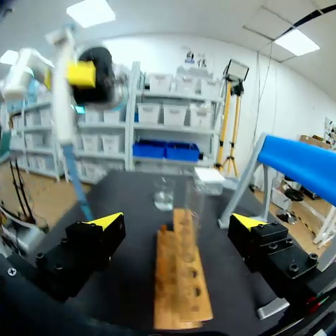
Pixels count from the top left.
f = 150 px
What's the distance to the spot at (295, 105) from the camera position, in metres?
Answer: 2.000 metres
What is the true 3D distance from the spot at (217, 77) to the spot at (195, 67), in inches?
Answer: 15.9 inches
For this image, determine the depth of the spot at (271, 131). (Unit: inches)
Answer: 87.7 inches
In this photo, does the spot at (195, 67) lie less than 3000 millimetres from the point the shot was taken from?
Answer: yep
